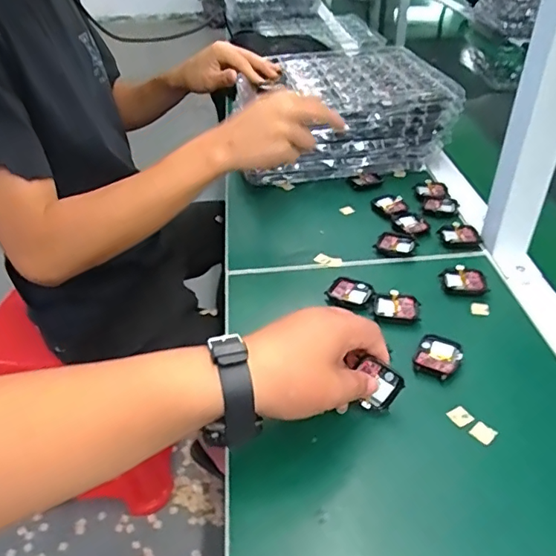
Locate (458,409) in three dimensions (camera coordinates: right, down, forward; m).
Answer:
(0.148, 0.108, 0.422)

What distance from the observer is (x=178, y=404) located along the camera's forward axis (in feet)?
1.064

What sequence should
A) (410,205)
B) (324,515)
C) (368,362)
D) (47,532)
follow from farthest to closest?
(47,532)
(410,205)
(368,362)
(324,515)

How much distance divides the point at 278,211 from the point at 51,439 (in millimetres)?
447

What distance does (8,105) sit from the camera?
527 millimetres

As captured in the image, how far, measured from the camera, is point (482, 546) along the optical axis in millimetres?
341

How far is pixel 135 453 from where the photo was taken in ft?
1.100

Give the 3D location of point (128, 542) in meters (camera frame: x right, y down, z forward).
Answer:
(-0.306, 0.542, 1.055)

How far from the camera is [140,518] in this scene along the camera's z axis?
3.588ft

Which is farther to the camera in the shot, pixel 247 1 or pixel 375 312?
pixel 247 1

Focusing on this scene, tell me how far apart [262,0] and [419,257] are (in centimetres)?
121.6

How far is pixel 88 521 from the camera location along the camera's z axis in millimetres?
1088

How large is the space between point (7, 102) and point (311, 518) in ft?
1.596

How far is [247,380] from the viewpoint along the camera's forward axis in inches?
13.32

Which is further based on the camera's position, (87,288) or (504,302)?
(87,288)

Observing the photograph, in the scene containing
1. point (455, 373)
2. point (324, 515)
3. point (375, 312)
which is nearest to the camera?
point (324, 515)

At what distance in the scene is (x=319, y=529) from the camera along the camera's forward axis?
349mm

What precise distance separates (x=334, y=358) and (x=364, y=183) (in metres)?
0.410

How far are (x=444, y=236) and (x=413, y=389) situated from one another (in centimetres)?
23.9

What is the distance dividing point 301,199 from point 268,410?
42.2cm

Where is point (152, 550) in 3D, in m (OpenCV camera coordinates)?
(-0.254, 0.552, 1.043)

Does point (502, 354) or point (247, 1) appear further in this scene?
point (247, 1)

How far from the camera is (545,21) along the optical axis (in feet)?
1.474
